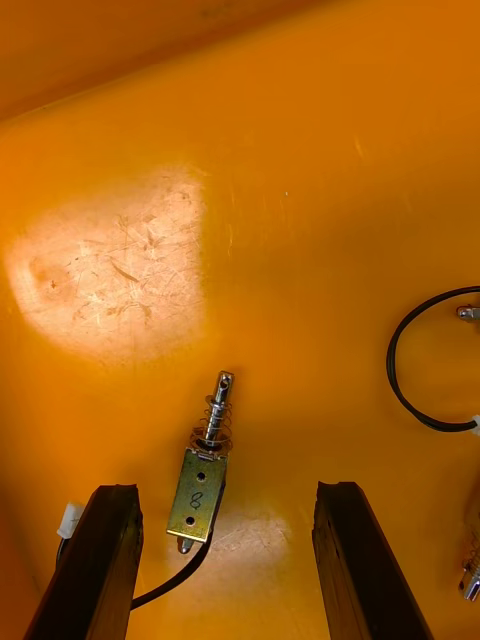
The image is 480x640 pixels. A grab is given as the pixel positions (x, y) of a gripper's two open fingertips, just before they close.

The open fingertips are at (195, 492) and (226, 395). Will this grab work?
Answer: No

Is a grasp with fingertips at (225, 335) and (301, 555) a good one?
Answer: No

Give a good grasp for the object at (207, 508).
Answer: [[158, 430], [262, 459]]

